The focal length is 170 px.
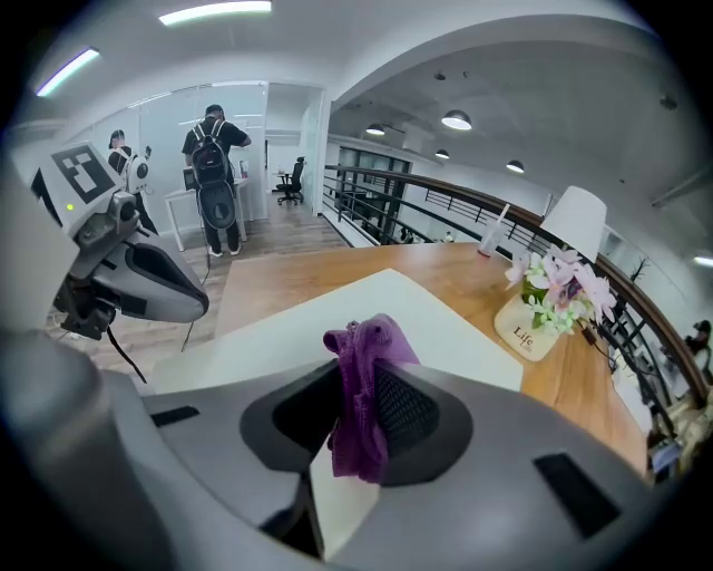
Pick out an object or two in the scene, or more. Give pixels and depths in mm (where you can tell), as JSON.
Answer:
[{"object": "cloth", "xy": [359, 385], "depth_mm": 96}, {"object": "board", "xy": [335, 325], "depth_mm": 174}, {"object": "white lamp", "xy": [574, 224]}]

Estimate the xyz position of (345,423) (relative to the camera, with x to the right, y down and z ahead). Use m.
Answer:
(-0.009, 0.096, 0.092)

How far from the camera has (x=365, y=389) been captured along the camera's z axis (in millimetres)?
95

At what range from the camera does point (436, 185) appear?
3.272 feet

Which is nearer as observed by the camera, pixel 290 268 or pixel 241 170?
pixel 290 268

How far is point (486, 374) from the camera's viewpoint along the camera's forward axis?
138 mm

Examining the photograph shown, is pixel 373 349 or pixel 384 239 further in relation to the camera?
pixel 384 239

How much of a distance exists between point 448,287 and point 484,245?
15.28 inches

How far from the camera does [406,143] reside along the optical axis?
4.589 meters

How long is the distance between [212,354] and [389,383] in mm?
159

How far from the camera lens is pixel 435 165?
5273 millimetres

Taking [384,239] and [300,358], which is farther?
[384,239]

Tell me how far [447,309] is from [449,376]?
15.5 cm

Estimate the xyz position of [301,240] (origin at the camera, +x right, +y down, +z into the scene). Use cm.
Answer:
(-84.0, -57.6, 233.1)

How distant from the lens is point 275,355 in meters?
0.136

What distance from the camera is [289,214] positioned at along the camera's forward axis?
3234 mm

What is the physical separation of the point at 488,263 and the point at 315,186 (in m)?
3.356

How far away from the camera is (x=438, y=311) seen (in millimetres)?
204
